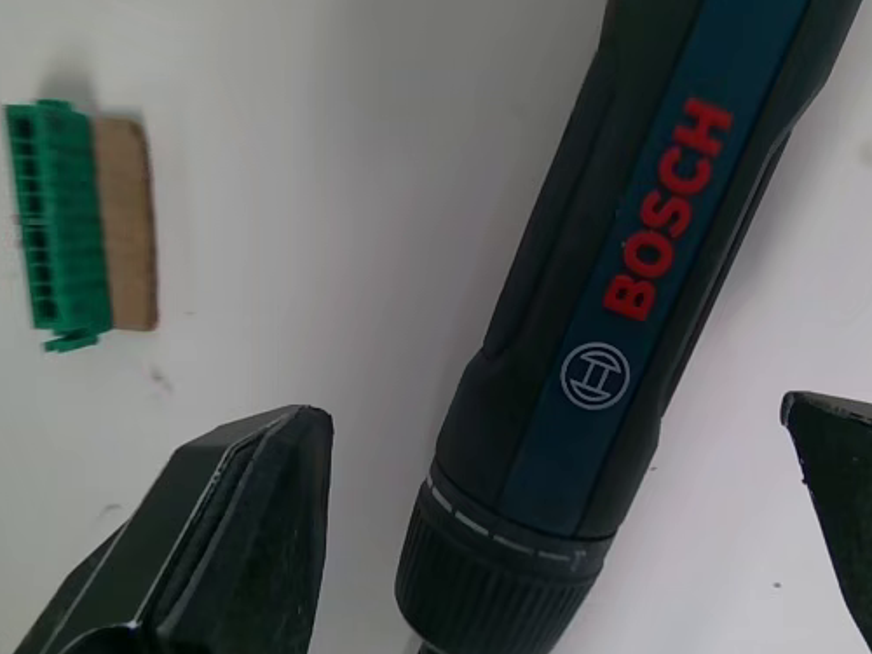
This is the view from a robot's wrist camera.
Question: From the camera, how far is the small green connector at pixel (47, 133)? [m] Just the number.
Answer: 0.127

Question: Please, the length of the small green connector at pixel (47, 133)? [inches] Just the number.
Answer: 1.9

